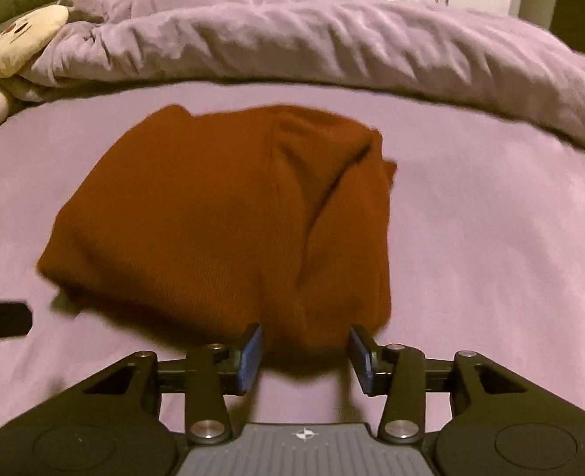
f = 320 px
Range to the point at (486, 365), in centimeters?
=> The camera is 7.5 cm from the point at (486, 365).
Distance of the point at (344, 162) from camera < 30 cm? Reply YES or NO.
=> YES.
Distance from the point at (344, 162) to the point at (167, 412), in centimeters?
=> roughly 19.9 cm
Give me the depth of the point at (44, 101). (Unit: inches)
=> That's 22.9 in.
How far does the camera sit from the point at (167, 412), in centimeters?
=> 15.4 cm or so.
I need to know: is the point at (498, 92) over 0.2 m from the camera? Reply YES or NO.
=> YES.
